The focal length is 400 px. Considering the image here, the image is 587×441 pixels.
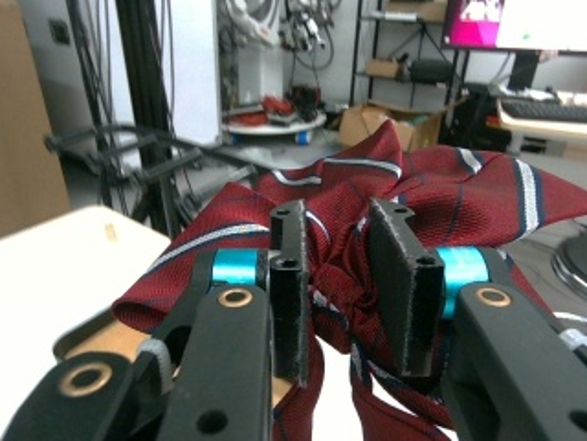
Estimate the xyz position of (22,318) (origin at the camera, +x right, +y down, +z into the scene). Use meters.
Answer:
(-0.260, 0.094, 0.382)

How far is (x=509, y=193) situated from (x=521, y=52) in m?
1.517

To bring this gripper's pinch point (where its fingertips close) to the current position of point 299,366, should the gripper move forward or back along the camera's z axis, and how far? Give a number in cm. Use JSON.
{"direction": "back", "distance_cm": 3.4}

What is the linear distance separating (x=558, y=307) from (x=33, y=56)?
2.586 m

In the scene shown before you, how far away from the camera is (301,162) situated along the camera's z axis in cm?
255.1

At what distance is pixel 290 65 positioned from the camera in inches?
128.90

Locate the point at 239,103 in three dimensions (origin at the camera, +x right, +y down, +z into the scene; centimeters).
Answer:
(-39.4, -85.1, 291.2)

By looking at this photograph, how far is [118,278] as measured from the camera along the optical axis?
17.39 inches

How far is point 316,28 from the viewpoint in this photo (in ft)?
9.161

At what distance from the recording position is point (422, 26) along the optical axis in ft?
9.248

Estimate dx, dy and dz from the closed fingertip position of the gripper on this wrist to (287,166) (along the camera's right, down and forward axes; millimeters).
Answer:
(-49, -344, 2377)

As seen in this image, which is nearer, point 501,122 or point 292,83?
point 501,122

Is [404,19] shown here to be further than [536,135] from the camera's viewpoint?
Yes

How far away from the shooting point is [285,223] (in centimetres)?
8.9

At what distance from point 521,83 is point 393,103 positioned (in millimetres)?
1711

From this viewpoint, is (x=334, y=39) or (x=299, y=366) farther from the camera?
(x=334, y=39)

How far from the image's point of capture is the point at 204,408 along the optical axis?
1.81 inches

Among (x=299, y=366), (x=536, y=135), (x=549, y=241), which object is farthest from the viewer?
(x=549, y=241)

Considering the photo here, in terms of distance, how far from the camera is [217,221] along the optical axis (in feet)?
0.374

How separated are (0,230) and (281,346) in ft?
6.731

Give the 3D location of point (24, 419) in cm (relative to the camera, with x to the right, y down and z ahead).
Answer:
(-3.1, 2.3, 4.6)

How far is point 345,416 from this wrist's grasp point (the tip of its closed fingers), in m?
0.239

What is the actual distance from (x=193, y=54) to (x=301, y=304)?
90.57 inches

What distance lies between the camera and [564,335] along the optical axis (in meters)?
0.060

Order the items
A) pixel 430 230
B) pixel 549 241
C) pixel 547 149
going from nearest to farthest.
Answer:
pixel 430 230 → pixel 549 241 → pixel 547 149

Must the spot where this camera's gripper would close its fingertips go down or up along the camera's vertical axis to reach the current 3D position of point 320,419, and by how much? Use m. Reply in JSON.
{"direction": "down", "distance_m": 0.143}

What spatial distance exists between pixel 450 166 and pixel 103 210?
572mm
